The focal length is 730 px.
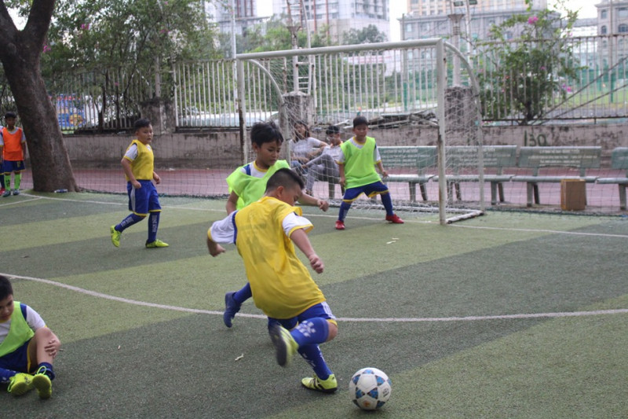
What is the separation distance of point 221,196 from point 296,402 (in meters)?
10.1

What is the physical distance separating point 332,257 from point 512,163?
5.17 meters

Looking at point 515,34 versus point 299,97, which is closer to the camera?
point 299,97

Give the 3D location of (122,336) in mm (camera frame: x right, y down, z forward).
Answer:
(-1448, 963, 5543)

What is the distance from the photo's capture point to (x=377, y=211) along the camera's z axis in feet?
38.9

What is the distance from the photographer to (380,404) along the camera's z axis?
397cm

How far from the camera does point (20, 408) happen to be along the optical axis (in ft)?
14.0

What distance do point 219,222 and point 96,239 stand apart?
234 inches

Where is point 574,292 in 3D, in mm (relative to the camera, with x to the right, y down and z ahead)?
(2228, 712, 6266)

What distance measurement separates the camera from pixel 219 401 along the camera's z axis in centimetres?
426

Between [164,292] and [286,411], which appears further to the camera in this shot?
[164,292]

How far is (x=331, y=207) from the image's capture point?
1230 centimetres

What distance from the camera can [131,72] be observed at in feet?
67.3

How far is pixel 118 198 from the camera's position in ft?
47.5

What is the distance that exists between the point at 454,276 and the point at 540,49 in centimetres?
1057

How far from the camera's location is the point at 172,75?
65.1ft

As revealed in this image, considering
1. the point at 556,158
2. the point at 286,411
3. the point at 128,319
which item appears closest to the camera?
the point at 286,411

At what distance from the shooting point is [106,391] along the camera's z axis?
446 centimetres

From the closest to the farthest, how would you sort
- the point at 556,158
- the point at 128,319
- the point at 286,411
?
the point at 286,411 → the point at 128,319 → the point at 556,158

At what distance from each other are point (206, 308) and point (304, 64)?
9549 millimetres

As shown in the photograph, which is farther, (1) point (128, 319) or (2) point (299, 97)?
(2) point (299, 97)

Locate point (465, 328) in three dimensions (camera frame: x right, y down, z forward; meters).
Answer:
(1.12, 0.88, 5.41)

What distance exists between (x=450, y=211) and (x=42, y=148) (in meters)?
8.70
